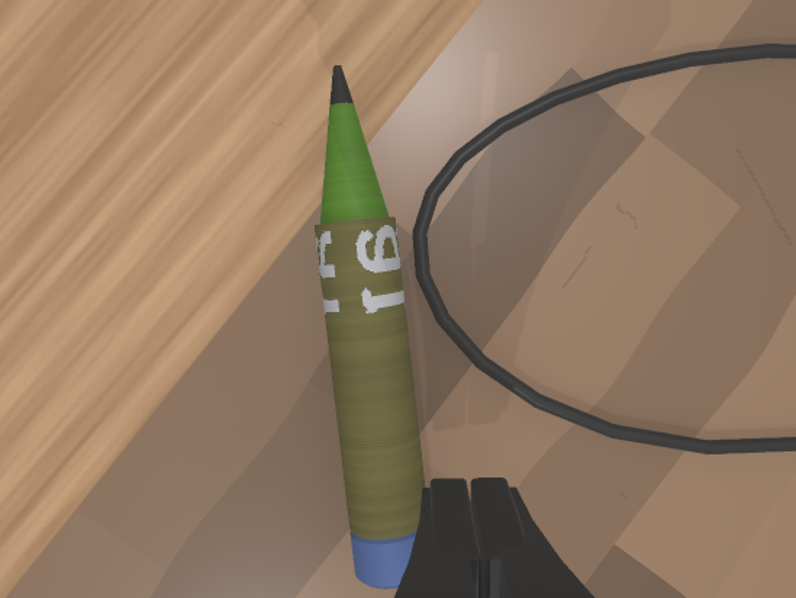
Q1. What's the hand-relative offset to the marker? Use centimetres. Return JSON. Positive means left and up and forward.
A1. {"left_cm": 2.0, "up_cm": 3.2, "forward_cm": 0.6}

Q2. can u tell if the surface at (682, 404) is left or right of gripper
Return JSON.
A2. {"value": "right"}

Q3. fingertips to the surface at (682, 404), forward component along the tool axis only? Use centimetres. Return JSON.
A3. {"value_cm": 3.3}

